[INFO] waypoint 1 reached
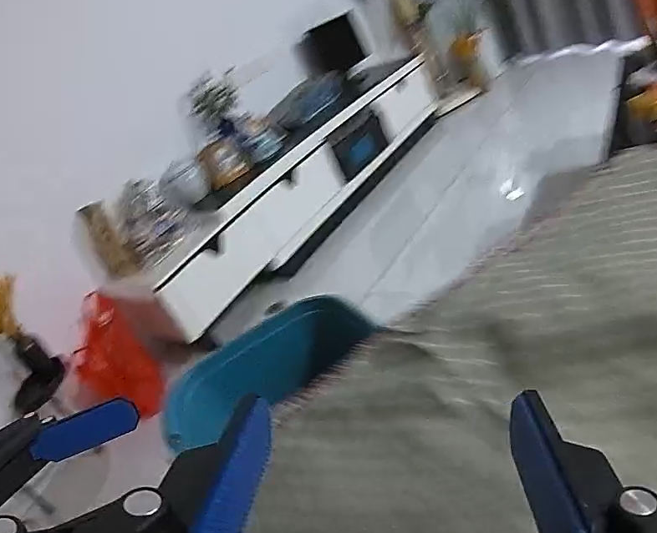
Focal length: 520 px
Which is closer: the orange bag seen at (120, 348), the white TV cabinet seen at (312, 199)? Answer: The orange bag
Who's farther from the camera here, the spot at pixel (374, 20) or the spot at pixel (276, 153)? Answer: The spot at pixel (374, 20)
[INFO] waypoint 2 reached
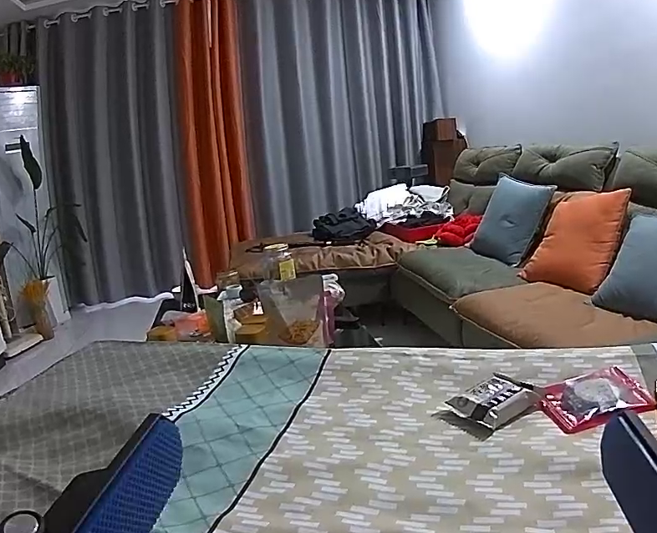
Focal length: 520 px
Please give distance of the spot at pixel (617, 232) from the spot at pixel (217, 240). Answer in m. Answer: 2.81 m
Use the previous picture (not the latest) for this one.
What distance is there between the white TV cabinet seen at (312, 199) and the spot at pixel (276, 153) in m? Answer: 0.24 m
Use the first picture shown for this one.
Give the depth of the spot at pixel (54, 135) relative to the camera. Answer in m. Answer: 1.62 m
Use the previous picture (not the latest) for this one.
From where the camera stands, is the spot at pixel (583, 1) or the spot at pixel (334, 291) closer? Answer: The spot at pixel (334, 291)
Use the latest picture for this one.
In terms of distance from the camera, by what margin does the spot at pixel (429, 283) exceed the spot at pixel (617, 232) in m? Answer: 0.54 m
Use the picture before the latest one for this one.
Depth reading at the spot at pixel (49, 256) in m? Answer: 1.61 m
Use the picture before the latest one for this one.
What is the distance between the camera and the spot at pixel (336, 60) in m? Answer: 2.62 m
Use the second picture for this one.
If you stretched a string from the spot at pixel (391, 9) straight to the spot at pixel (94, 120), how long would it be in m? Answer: 2.40 m
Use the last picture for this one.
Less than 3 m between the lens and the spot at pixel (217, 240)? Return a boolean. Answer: False
